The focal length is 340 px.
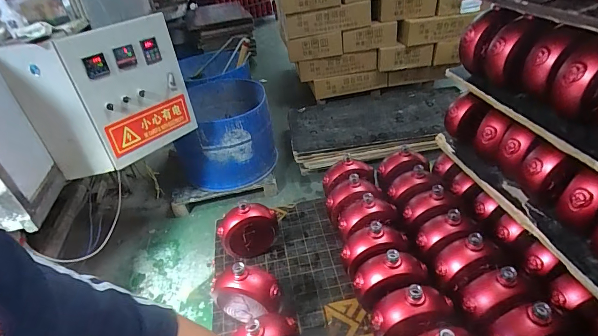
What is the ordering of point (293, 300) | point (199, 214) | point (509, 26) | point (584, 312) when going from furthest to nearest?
point (199, 214) → point (293, 300) → point (509, 26) → point (584, 312)

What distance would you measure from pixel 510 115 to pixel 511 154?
3.10 inches

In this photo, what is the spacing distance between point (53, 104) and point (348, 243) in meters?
1.059

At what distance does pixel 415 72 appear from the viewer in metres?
2.528

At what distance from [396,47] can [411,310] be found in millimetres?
2175

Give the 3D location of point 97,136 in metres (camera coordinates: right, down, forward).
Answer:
(-0.716, -0.113, 1.225)

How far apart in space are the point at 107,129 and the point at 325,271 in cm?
94.2

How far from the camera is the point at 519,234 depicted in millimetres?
706

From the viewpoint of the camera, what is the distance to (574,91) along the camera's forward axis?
20.65 inches

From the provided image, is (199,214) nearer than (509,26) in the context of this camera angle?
No

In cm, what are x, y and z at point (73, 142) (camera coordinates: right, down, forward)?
(-78.7, -8.9, 120.2)

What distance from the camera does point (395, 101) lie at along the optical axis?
225.9cm

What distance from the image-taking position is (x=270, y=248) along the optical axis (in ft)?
2.853

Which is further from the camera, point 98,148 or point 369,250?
point 98,148

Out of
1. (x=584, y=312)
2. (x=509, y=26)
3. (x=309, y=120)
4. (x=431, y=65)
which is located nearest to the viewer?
(x=584, y=312)

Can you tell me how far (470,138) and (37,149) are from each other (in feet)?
4.439

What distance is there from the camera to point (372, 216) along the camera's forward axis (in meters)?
0.758

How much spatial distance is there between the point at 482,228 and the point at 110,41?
3.966ft

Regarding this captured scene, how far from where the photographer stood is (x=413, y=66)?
8.182 ft

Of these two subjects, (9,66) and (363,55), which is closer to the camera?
(9,66)

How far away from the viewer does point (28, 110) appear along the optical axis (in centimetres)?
111.3

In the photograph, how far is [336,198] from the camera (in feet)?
2.753

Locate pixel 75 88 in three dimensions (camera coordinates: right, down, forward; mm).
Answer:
(-730, -261, 1123)
